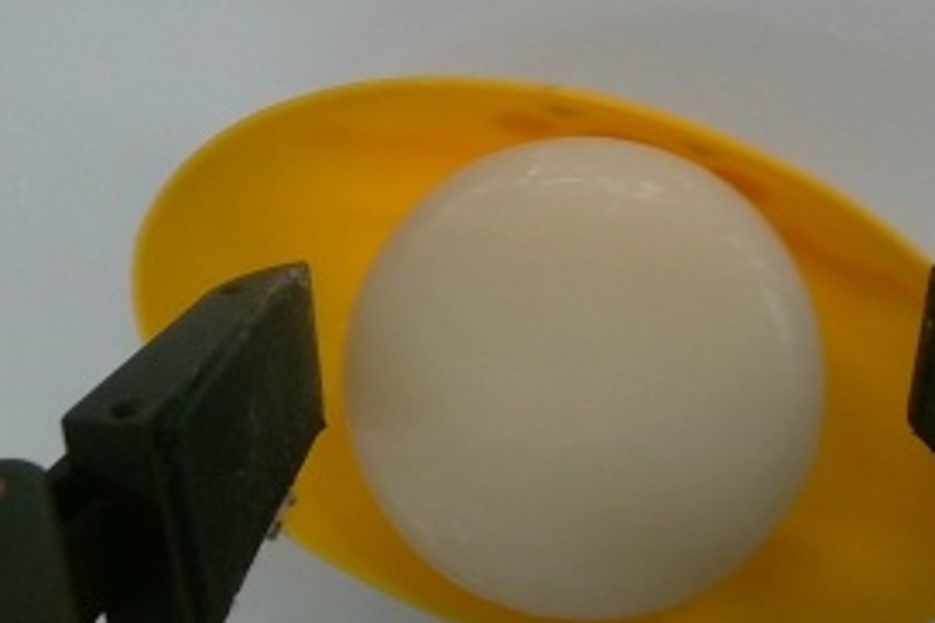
To make the centring error on the yellow bowl at (303, 186) worse, should the camera be rotated right or left?
right
With x growing to the right, is centre_x minus the yellow bowl at (303, 186)'s x greater than zero?
yes
